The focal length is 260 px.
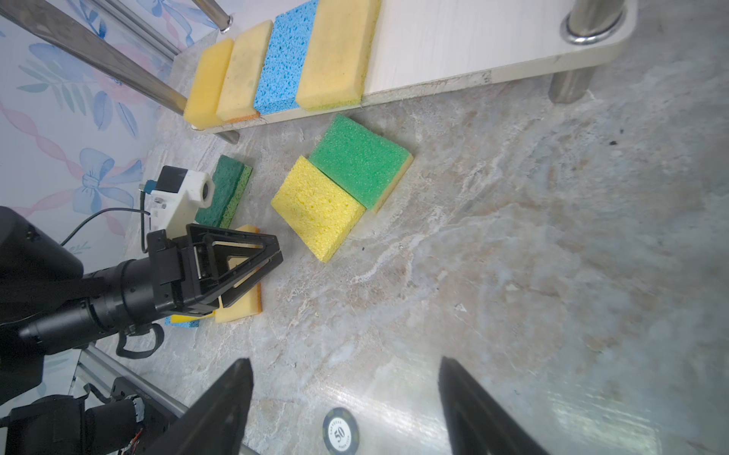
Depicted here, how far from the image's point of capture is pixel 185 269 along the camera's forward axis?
8.54 inches

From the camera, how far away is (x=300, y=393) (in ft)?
0.93

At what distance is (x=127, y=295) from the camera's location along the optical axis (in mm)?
219

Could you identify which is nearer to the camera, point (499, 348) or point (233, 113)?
point (499, 348)

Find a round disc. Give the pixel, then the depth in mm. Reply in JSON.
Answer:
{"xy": [340, 433], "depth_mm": 249}

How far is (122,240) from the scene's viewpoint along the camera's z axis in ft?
2.10

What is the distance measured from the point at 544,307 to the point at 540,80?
0.19 metres

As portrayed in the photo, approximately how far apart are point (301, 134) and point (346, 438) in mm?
353

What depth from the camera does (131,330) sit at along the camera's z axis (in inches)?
9.17

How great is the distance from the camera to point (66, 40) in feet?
0.91

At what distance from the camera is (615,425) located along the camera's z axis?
0.17 meters

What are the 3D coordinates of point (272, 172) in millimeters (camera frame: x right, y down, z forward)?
(-111, -78, 392)

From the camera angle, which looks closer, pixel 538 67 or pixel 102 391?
pixel 538 67

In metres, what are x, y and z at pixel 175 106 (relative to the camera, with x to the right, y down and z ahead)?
(-0.246, -0.166, 0.373)

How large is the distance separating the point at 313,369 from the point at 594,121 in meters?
0.34

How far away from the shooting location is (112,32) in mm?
627

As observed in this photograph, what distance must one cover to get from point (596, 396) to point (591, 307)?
55 millimetres

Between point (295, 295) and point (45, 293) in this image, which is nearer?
point (45, 293)
